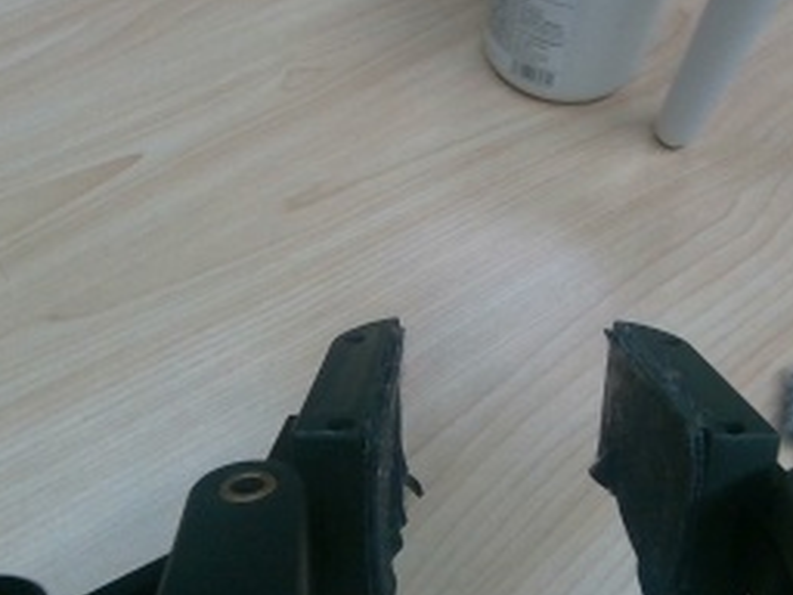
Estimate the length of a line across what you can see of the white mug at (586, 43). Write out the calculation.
Physical size ≈ 6.6 cm
Edges: (487, 43), (652, 43)
Size in pixels = 652 - 487 = 165 px
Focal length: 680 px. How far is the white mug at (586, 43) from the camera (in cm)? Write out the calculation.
Distance = focal length × physical size / size in pixels = 680 × 6.6 / 165 = 27.2 cm
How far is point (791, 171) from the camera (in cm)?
27.9
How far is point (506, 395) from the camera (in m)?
0.225
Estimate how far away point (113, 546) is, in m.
0.196
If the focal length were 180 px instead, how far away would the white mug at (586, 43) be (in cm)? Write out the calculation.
Distance = focal length × physical size / size in pixels = 180 × 6.6 / 165 = 7.2 cm
